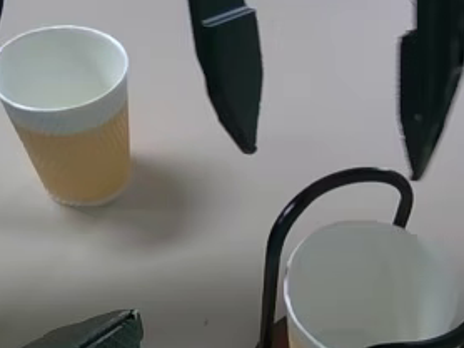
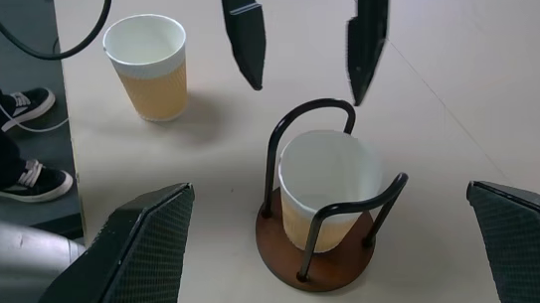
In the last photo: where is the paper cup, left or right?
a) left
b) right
a) left
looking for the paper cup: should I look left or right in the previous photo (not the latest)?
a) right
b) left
b) left
